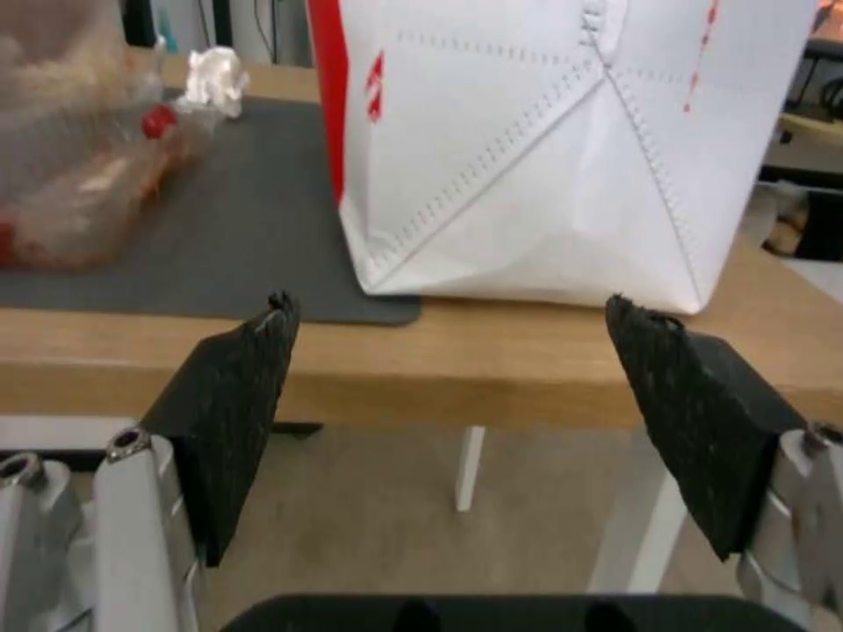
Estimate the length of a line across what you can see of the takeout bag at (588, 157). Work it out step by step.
Physical span ≈ 22.8 cm
Edges: (329, 157), (763, 157)
Apparent span = 763 − 329 = 434 px
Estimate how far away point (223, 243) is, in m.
0.252
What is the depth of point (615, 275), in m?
0.224
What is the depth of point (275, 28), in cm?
175.1
